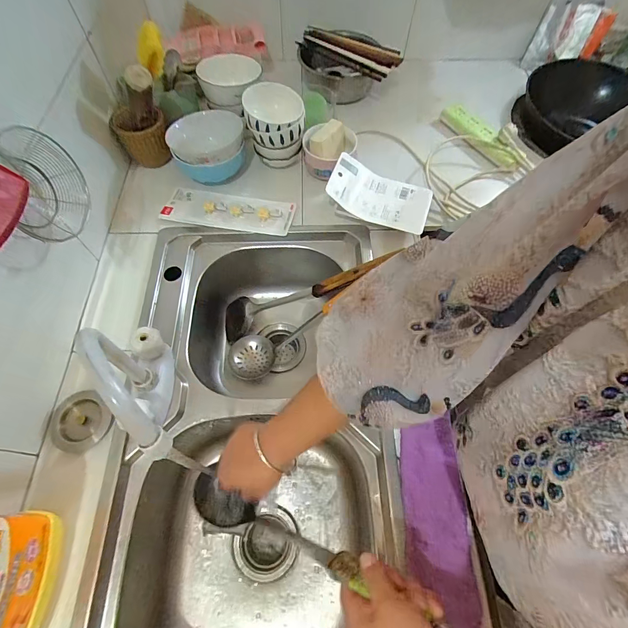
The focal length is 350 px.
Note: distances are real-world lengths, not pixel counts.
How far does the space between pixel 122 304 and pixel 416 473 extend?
556 mm

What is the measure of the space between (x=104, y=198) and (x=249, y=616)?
0.750 meters

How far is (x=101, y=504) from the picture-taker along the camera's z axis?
0.483 m

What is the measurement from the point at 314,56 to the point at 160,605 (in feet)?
3.696

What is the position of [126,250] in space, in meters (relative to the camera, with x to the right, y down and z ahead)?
(-0.352, -0.118, 0.660)

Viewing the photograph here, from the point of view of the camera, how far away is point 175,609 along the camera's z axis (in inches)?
21.19

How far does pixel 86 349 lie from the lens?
0.294 metres

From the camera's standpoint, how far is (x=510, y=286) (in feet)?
0.771

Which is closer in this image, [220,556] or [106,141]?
[220,556]

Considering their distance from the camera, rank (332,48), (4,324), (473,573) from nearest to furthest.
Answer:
(473,573) → (4,324) → (332,48)

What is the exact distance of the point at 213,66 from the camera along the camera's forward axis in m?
0.755

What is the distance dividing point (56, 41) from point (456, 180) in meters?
0.732

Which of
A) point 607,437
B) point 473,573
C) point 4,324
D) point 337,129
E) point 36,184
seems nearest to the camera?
point 607,437

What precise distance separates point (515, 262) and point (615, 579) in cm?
17.9

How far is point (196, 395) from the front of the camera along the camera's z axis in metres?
0.534

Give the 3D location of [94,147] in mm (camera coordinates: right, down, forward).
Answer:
(-401, -305, 643)

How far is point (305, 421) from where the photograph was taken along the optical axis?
0.392 m

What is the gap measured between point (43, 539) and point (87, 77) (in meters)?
0.712

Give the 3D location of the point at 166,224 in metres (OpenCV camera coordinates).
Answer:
(-0.283, -0.172, 0.675)

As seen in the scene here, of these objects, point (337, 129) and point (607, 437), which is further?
point (337, 129)

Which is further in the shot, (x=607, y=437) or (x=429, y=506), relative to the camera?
(x=429, y=506)

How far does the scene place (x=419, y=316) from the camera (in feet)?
1.087

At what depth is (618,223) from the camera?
176 mm
